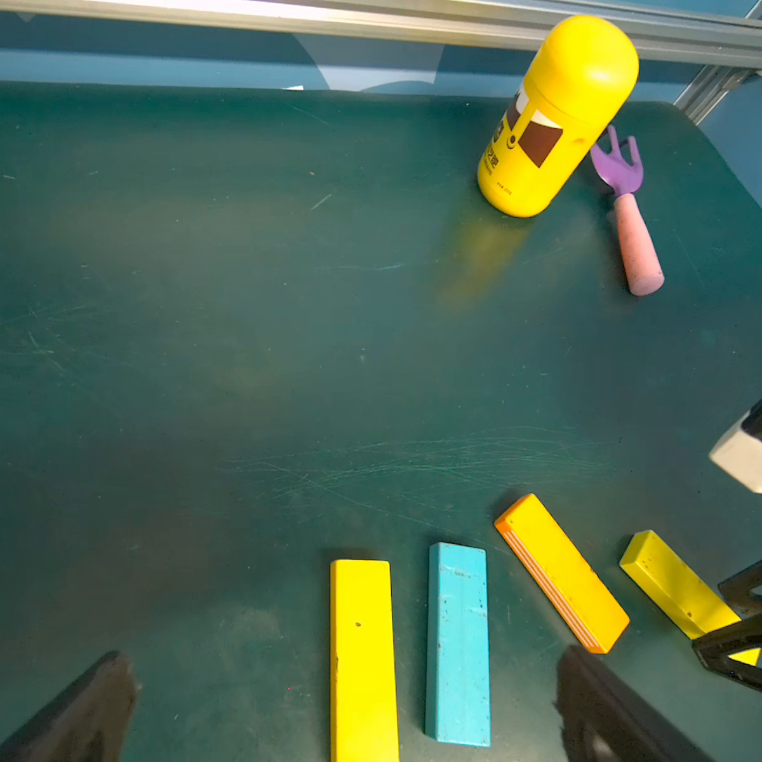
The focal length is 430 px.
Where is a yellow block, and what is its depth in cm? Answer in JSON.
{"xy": [362, 628], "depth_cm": 20.9}
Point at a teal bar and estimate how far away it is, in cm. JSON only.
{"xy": [460, 673], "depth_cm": 21.0}
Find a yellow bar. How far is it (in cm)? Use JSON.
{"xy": [536, 538], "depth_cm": 24.7}
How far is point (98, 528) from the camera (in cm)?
21.0
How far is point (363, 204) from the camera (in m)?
0.33
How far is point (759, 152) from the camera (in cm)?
48.8
